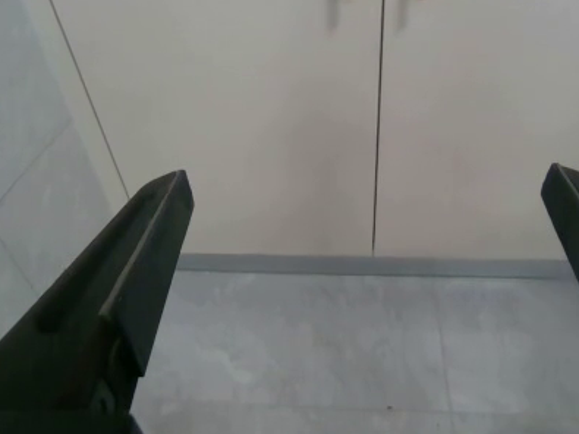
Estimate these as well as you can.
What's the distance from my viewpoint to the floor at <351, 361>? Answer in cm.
87.2

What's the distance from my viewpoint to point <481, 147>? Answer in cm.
69.5

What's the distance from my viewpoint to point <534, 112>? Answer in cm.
64.2

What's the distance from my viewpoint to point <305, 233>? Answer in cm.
86.7

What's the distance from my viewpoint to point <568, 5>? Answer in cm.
53.8

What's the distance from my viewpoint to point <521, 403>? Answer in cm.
78.6

